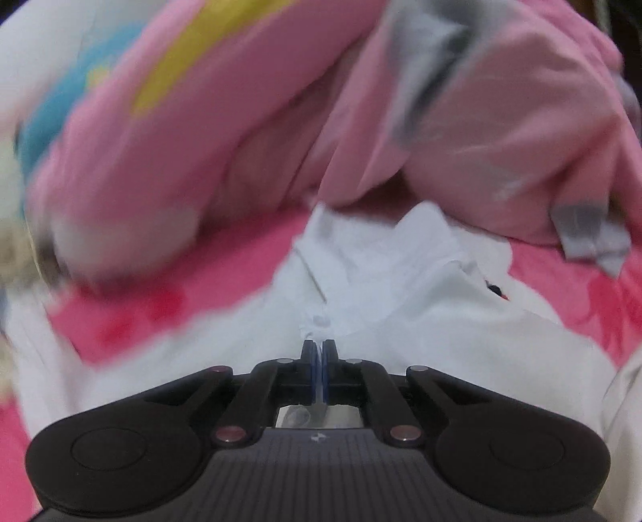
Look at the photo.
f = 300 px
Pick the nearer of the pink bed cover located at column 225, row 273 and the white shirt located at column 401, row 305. white shirt
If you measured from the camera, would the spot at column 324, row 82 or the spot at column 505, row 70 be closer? spot at column 505, row 70
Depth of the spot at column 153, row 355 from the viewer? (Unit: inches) 7.5
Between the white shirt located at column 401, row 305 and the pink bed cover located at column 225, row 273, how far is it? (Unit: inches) 6.5
